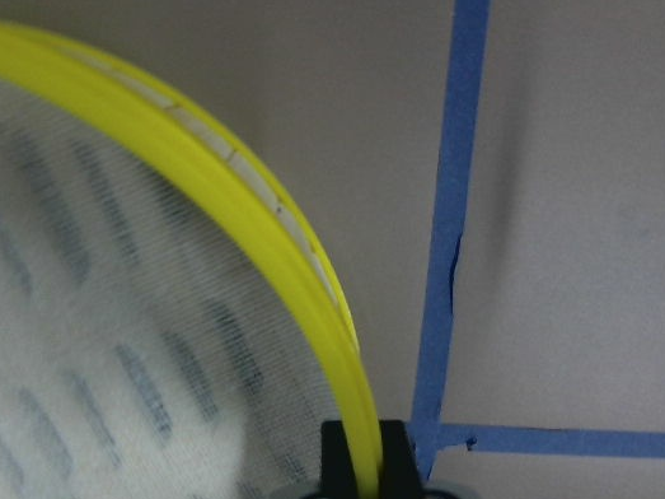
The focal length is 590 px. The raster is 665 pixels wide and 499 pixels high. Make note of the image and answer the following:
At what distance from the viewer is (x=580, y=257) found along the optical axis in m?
0.185

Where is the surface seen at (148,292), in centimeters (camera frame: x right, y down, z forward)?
(-4.9, 1.1, 15.4)

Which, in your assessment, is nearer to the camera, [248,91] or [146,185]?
[146,185]

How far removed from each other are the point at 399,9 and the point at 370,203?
5.5cm

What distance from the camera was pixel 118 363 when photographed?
0.162 metres

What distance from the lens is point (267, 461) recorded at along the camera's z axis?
0.168 m

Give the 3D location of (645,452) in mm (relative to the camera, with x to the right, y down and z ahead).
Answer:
(108, 70, 204)

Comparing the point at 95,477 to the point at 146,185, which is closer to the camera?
the point at 146,185

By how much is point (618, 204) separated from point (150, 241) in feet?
0.453

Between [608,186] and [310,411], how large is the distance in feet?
0.365

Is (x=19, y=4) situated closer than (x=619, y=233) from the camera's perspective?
Yes

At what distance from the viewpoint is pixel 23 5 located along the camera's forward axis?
15.6 centimetres

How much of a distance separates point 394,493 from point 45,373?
0.339 ft

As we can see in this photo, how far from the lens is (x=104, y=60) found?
0.145 m

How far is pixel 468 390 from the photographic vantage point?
0.635 feet

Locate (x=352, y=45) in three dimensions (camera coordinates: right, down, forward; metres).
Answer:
(0.006, -0.057, 0.164)

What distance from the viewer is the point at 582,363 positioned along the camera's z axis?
19.4cm

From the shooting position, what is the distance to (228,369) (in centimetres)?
16.0

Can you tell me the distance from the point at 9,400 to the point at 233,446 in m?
0.065

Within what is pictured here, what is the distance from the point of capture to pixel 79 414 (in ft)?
0.549

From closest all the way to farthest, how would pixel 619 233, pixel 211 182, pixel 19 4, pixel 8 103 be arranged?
pixel 211 182
pixel 8 103
pixel 19 4
pixel 619 233

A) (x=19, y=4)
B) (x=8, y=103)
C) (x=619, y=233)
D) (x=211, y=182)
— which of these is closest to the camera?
(x=211, y=182)
